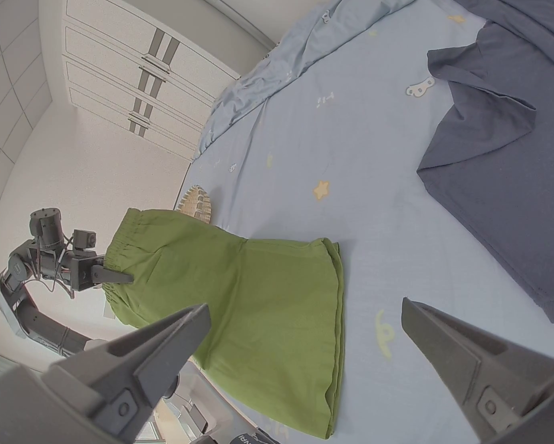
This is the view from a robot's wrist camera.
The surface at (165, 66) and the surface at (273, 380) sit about 179.2 centimetres from each other.
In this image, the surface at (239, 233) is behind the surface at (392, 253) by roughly 29.1 centimetres.
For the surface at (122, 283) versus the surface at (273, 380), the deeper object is the surface at (122, 283).
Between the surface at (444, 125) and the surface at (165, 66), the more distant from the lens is the surface at (165, 66).
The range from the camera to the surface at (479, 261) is 14.1 centimetres.
